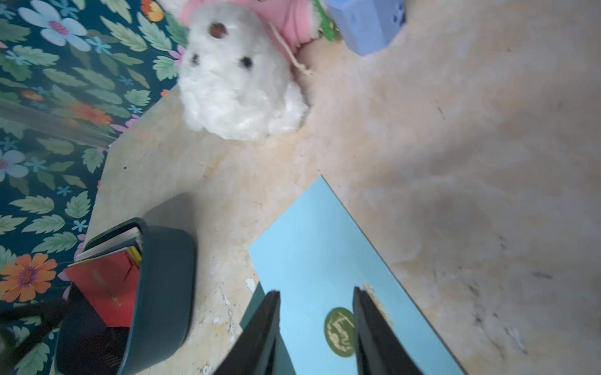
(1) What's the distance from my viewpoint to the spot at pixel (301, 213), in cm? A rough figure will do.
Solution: That's 21 centimetres.
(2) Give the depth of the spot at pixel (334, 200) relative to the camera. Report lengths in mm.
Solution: The camera is 195 millimetres from the spot at pixel (334, 200).
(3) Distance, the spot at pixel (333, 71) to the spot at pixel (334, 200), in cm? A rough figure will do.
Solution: 14 centimetres or so.
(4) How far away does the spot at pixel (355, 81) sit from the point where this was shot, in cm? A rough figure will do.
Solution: 22 centimetres, roughly.
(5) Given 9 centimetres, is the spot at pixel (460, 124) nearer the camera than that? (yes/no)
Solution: no
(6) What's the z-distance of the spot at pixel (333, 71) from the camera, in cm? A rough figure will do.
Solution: Roughly 24 centimetres from the viewpoint.
